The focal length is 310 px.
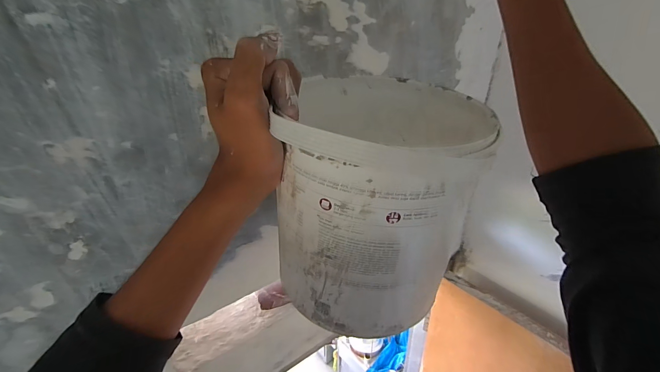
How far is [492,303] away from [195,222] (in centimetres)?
70.3

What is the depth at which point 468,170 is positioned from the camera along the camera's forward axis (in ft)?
0.685

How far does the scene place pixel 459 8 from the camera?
1.609 ft

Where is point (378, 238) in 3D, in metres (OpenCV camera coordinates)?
(0.035, 0.038, 0.221)

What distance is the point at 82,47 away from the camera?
0.241 meters

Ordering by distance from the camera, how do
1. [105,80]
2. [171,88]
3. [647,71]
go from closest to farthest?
[105,80] < [171,88] < [647,71]

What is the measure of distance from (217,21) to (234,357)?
439 mm

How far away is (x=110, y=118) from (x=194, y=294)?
0.562ft

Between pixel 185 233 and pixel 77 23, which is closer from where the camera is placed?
pixel 185 233

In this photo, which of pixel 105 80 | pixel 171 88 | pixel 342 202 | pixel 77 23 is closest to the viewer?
pixel 342 202

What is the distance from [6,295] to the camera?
10.65 inches

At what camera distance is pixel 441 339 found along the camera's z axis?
2.764 ft

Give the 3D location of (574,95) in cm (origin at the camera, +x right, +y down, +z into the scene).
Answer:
(20.6, -7.6, 26.1)

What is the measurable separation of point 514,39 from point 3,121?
433 millimetres

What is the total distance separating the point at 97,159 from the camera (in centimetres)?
27.6

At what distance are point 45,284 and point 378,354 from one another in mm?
2150

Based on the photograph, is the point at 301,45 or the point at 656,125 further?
the point at 656,125

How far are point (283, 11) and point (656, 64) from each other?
1.720ft

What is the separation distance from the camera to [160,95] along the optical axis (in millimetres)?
288

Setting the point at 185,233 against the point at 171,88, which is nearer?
the point at 185,233

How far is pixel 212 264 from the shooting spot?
8.91 inches

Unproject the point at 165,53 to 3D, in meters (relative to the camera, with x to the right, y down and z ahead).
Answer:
(-0.147, -0.118, 0.278)

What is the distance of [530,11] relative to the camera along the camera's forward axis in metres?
0.275
